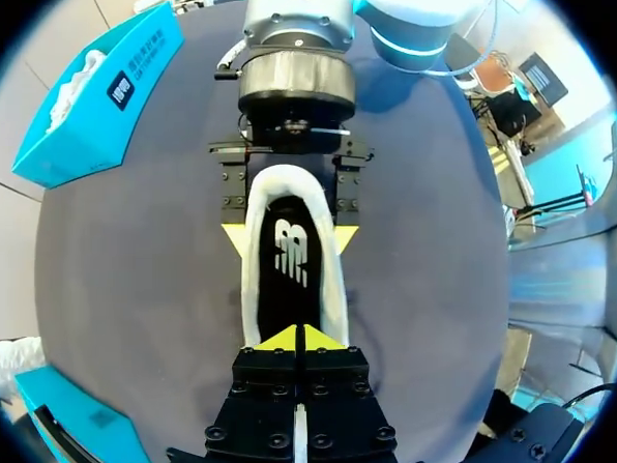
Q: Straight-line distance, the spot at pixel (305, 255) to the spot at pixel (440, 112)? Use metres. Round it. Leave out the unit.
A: 0.36
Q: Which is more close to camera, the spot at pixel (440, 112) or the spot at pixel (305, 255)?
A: spot at pixel (305, 255)
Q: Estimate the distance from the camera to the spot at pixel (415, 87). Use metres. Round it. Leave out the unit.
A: 0.31
